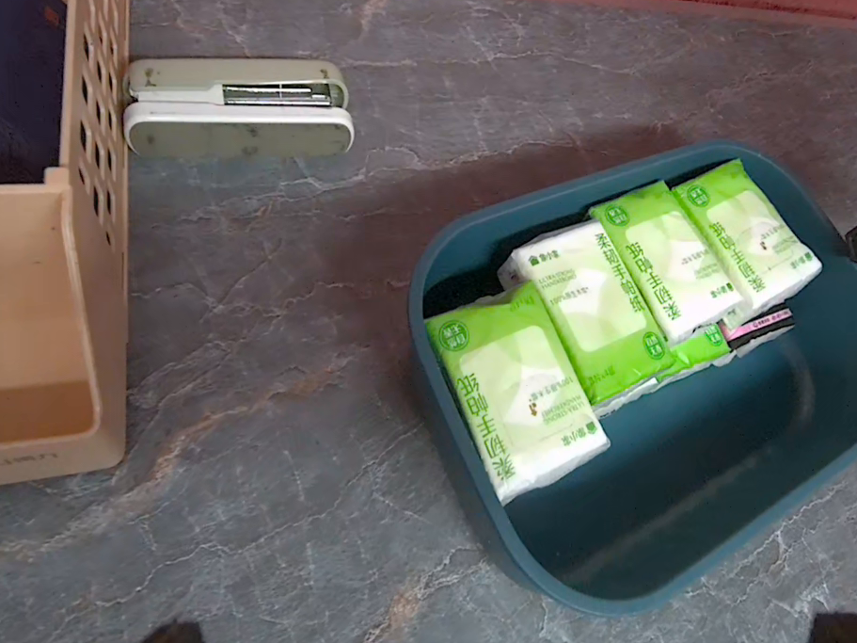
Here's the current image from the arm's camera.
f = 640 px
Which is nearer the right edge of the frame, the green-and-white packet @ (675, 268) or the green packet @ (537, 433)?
the green-and-white packet

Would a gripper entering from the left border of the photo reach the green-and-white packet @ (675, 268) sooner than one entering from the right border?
no

